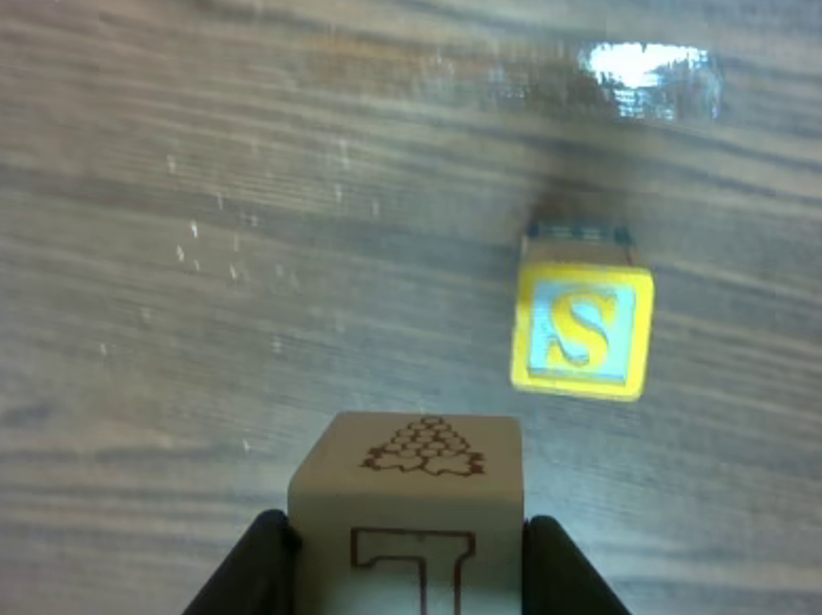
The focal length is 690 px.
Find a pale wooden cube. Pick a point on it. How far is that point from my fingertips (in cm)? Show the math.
Where the fingertips would meet: at (429, 551), depth ≈ 9.5 cm
Pale wooden cube: at (406, 482), depth ≈ 8.8 cm
Ahead = object depth − fingertip depth = 8.8 − 9.5 = -0.7 cm
Right of the fingertips ≈ -0.3 cm
Down from the fingertips ≈ -1.1 cm
Total distance = √(ahead² + right² + down²) = √((-0.7)² + (-0.3)² + (-1.1)²) = 1.3 cm
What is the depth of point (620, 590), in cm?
23.9
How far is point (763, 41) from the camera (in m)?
0.188
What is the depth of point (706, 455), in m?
0.220
